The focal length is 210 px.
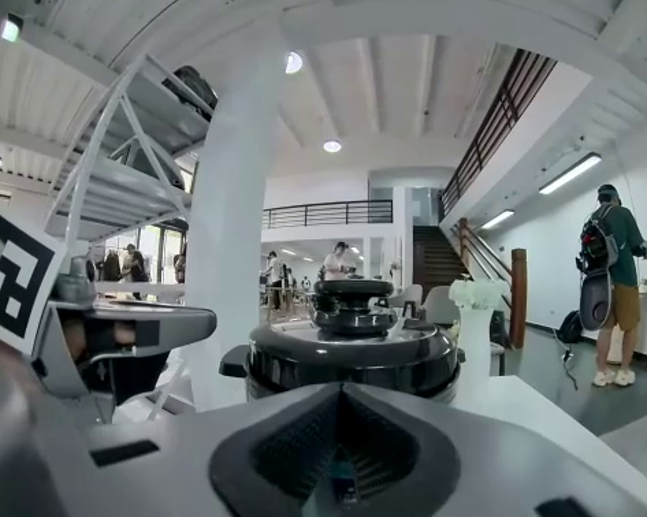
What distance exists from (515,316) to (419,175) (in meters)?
5.372

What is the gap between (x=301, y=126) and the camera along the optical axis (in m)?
6.194

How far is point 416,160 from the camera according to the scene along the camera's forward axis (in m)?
5.998

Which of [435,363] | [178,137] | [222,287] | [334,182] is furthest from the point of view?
[334,182]

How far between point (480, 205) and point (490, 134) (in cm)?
134.4

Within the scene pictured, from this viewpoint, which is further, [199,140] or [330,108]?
[330,108]

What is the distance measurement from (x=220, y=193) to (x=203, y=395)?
82.4 cm

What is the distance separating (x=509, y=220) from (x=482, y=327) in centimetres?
505.4

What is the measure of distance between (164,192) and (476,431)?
3.739ft

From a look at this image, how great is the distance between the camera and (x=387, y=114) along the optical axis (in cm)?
554.4

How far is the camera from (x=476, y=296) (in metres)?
0.364

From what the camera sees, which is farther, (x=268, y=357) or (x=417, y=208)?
(x=417, y=208)

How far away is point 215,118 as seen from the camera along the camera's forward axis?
880 millimetres

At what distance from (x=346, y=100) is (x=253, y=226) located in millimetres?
6213

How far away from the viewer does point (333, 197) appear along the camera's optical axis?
22.119 feet

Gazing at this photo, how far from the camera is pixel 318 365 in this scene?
0.425 ft

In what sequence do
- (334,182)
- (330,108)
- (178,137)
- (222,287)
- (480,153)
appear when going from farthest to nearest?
(334,182) > (330,108) > (480,153) > (178,137) > (222,287)

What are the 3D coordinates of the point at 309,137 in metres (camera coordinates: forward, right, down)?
(6.723, -0.516, -4.152)

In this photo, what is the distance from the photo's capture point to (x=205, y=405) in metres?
0.683

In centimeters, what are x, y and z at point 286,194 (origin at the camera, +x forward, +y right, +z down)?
(711.0, -128.3, -220.5)

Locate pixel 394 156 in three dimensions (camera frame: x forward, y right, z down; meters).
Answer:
(6.235, 2.232, -3.362)

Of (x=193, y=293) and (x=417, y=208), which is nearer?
(x=193, y=293)

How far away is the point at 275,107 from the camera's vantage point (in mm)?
1050
